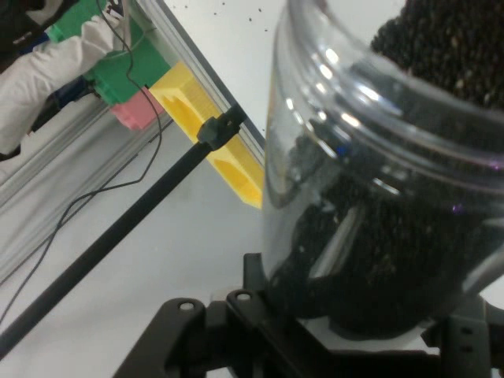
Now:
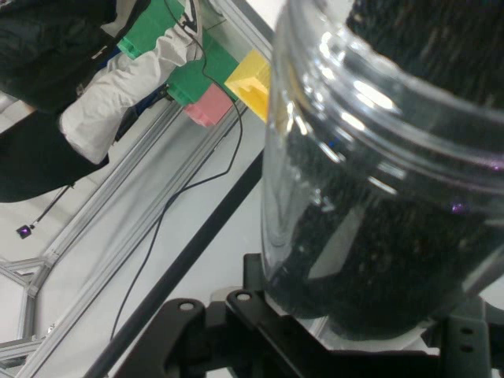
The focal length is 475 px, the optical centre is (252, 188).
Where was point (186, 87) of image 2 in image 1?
[114, 86]
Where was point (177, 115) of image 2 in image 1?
[102, 114]
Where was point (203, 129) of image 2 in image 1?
[129, 132]
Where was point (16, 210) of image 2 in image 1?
out of view
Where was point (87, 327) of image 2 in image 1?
out of view
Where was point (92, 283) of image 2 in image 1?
out of view
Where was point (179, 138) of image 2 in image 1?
[102, 138]
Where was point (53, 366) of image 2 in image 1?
out of view
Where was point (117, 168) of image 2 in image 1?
[29, 161]
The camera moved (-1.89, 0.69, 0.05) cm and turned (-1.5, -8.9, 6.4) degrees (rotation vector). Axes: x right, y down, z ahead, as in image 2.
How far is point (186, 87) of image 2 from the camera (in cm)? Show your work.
Match in image 1: (114, 86)
Lens distortion: small
Corrected for the turn = (114, 86) rotated by (1.5, 8.9, -6.4) degrees = (180, 88)
Shift in x = 180 - 186 = -6 px, too small to triangulate
Depth ~ 194.9 cm
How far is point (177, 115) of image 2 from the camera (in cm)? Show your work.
Match in image 1: (102, 114)
Lens distortion: small
Corrected for the turn = (102, 114) rotated by (1.5, 8.9, -6.4) degrees = (172, 117)
Shift in x = 172 - 177 = -5 px, too small to triangulate
Depth ~ 275.1 cm
